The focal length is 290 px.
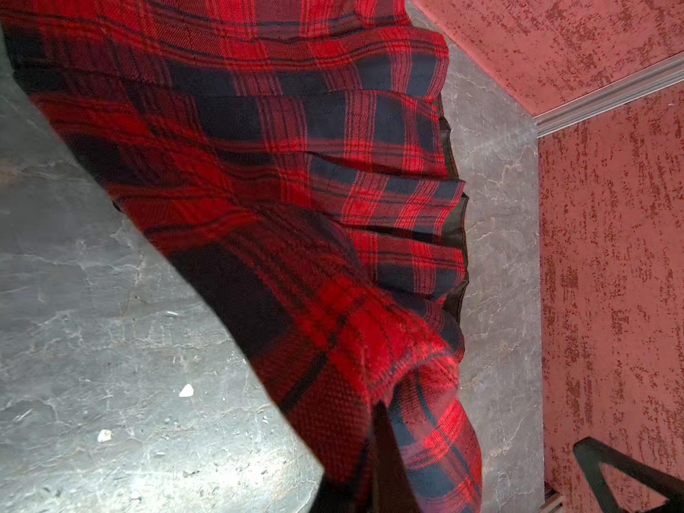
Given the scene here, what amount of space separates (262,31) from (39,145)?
17.8cm

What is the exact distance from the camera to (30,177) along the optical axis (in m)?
0.192

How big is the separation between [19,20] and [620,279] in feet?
2.566

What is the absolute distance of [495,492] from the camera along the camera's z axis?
41.8cm

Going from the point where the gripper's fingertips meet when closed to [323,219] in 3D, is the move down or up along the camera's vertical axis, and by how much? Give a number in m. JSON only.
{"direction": "up", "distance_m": 0.081}

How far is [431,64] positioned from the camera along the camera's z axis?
1.088 feet

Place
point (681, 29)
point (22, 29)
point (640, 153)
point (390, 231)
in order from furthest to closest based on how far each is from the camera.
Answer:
1. point (640, 153)
2. point (681, 29)
3. point (390, 231)
4. point (22, 29)

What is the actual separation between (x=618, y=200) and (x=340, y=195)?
1.911 ft

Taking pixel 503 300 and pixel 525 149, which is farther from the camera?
pixel 525 149

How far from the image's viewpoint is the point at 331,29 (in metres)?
0.290

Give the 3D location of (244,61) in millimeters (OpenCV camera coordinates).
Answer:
(-78, -148, 240)

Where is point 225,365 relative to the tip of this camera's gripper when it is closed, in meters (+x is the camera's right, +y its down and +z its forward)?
(-0.099, 0.032, 0.146)

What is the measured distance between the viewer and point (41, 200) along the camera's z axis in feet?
0.634

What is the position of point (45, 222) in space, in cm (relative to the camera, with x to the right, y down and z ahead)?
(-18.3, -2.0, 19.3)

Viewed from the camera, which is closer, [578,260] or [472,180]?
[472,180]

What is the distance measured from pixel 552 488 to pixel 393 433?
0.719m

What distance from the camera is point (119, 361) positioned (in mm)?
207

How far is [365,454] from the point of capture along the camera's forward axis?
0.070 meters

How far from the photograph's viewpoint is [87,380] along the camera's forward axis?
0.198m

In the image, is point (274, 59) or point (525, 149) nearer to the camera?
point (274, 59)

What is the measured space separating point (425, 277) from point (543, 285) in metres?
0.451

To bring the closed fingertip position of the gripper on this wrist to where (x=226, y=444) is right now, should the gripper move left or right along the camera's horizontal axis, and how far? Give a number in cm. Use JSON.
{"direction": "left", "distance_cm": 9.7}

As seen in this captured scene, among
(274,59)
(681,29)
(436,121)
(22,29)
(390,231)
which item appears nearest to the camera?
(22,29)

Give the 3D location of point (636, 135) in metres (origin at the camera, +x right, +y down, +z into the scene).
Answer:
(0.557, -0.213, 0.502)

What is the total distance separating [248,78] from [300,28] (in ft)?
0.264

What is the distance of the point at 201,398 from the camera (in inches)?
9.05

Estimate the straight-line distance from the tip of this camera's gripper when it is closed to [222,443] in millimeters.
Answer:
193
